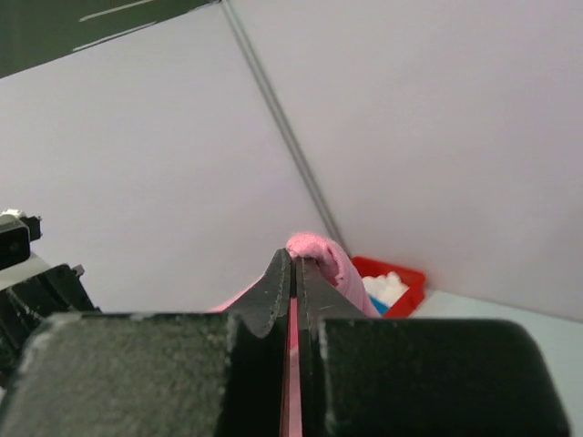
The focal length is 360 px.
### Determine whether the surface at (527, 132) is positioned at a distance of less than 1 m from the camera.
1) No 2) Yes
2)

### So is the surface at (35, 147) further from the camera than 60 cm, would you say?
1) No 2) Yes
2)

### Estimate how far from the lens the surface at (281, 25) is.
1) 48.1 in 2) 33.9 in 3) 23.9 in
2)

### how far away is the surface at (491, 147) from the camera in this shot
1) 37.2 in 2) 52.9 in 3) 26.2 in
3)

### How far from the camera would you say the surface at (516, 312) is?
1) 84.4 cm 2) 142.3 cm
1)

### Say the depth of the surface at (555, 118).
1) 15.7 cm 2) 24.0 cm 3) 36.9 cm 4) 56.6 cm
4)

